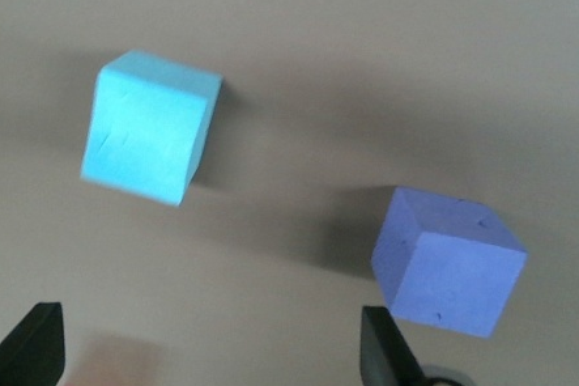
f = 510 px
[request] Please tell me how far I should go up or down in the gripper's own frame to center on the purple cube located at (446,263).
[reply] Go 2.6 centimeters down.
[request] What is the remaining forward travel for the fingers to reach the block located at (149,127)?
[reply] Approx. 11.7 centimeters.
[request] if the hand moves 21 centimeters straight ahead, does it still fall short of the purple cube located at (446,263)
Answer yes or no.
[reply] no
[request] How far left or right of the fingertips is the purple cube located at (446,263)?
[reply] Roughly 12.1 centimeters to the right.
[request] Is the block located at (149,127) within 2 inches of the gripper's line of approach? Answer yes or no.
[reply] no
